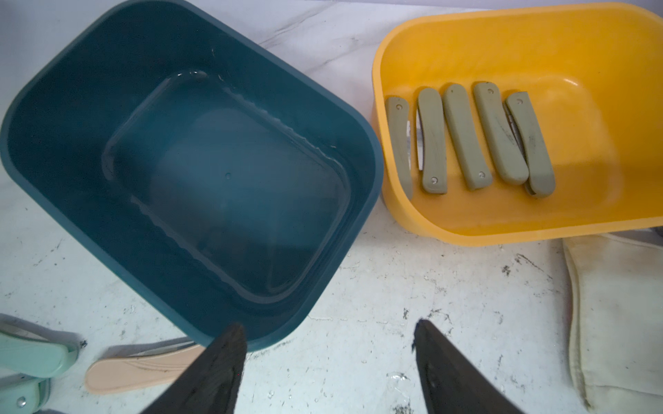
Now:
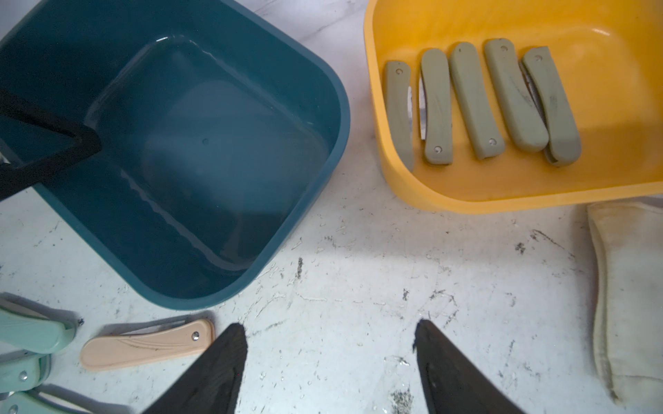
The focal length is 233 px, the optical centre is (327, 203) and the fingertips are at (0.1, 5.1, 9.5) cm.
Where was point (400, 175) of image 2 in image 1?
[401, 203]
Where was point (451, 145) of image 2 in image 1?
[446, 176]
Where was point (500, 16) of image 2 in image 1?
[487, 62]
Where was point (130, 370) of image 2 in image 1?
[136, 393]
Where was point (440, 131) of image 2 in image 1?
[436, 163]
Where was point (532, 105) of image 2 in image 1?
[514, 143]
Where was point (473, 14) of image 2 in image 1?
[465, 59]
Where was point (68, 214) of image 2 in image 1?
[78, 232]
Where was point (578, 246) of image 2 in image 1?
[555, 269]
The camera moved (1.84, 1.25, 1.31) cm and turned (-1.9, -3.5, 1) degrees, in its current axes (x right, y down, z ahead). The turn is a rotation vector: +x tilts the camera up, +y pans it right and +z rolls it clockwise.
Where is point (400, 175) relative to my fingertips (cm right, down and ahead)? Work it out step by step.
Match in image 1: (401, 203)
Lens distortion: small, but non-square pixels can throw off triangulation
Depth ≈ 13.1 cm
Right of the camera = (x − centre x) × depth / focal length = (400 − 327) × 13.1 / 233 = 4.1 cm
Down from the camera = (y − centre y) × depth / focal length = (175 − 203) × 13.1 / 233 = -1.6 cm
Offset = (right, down, depth) − fingertips = (4.1, -1.6, 13.1) − (0.1, 5.1, 9.5) = (4.0, -6.7, 3.6) cm
Between the fingers? no
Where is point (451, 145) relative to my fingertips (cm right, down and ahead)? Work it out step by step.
Match in image 1: (446, 176)
Lens distortion: small, but non-square pixels can throw off triangulation
Depth ≈ 18.9 cm
Right of the camera ≈ 10.1 cm
Down from the camera ≈ -4.4 cm
Offset = (right, down, depth) − fingertips = (10.1, -4.4, 18.9) − (0.1, 5.1, 9.5) = (10.0, -9.5, 9.4) cm
Between the fingers? no
